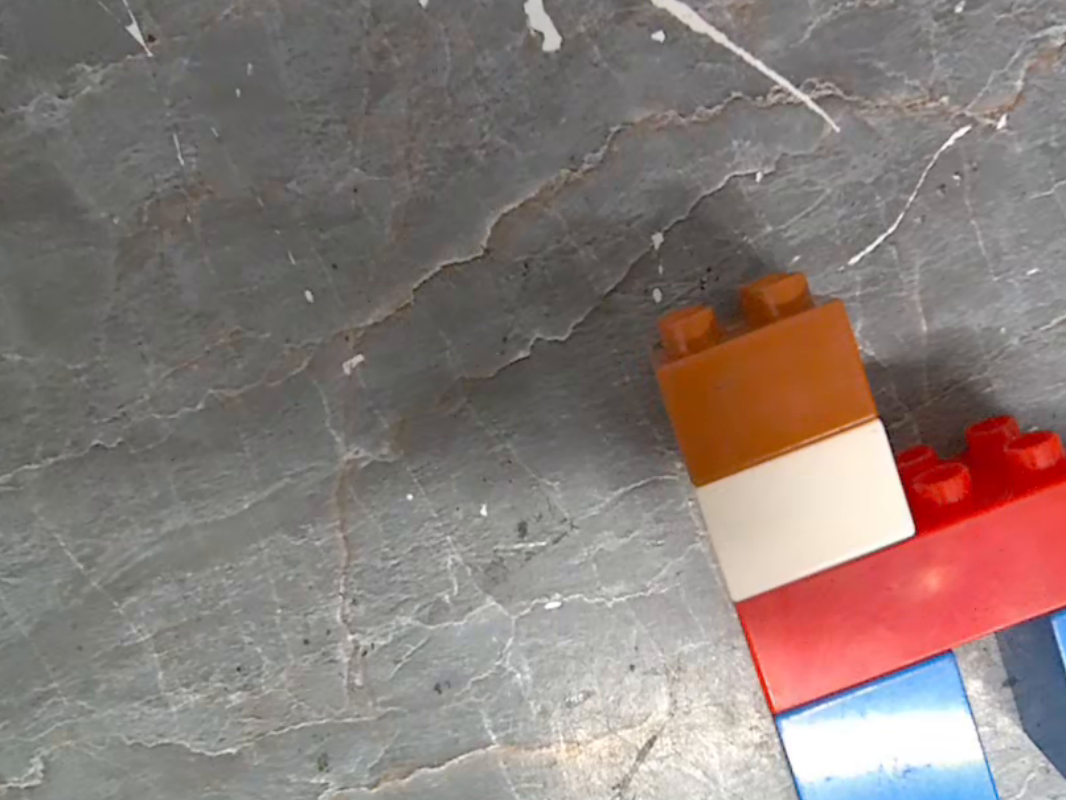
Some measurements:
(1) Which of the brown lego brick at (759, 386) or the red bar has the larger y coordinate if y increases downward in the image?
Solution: the red bar
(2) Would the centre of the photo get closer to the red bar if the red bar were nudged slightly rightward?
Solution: no
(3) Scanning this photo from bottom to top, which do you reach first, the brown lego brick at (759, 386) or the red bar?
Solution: the red bar
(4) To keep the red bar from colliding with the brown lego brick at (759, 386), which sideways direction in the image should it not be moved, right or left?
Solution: left
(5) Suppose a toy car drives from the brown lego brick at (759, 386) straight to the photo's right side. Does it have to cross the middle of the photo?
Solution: no
